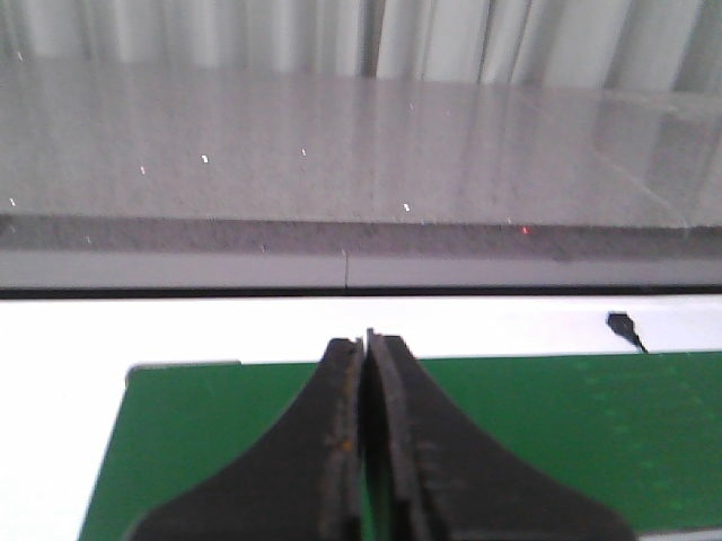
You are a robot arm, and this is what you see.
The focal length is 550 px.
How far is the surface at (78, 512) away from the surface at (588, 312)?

20.7 inches

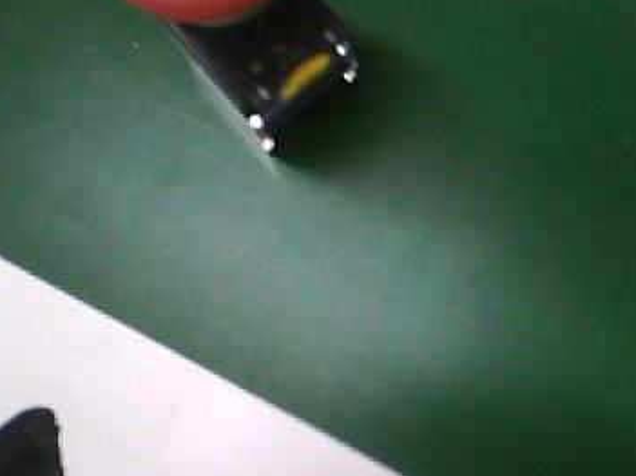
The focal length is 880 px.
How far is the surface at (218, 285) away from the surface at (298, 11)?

2.7 inches

